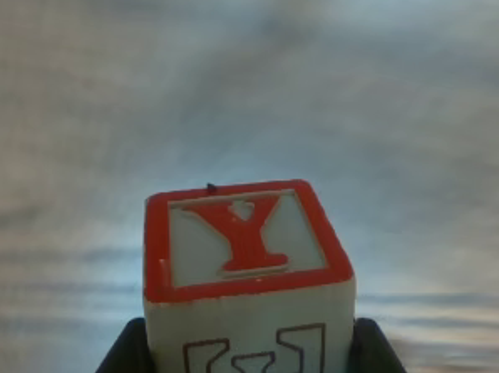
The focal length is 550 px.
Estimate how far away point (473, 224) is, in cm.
20.3
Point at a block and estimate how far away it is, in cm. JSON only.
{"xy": [250, 285], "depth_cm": 7.8}
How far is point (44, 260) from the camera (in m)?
0.228
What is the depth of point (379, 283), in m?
0.215
